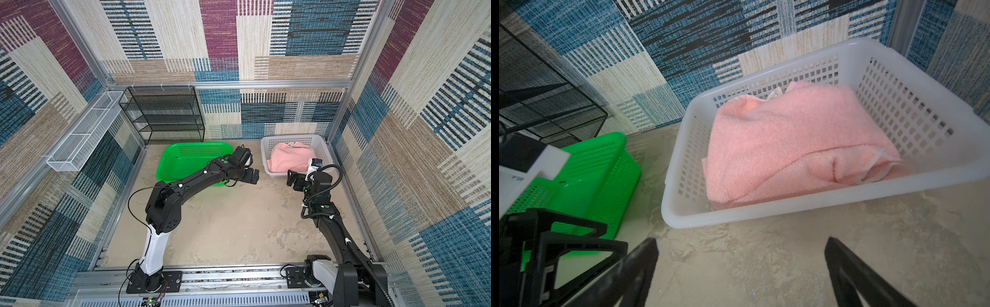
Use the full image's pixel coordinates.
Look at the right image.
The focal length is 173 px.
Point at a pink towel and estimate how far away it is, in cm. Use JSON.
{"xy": [791, 143], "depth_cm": 21.7}
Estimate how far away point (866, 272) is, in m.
0.069
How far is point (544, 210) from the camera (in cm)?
21.7
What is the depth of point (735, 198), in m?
0.234
